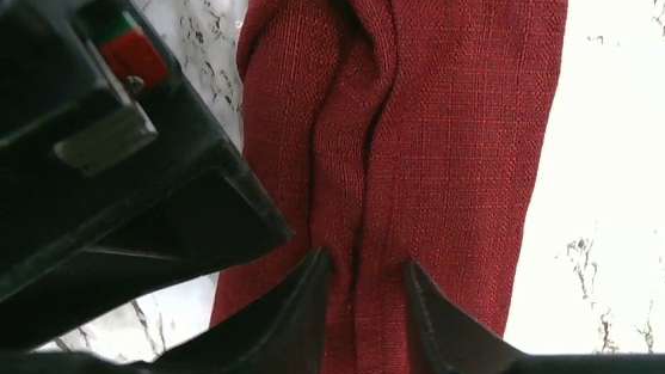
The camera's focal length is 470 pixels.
Would moving the gripper 7 centimetres in its pointing direction leave it still before the cloth @ (401, 41)? -> no
Do I correct left or right to get aligned with the cloth @ (401, 41)? Tell me briefly. -> Right, no doubt.
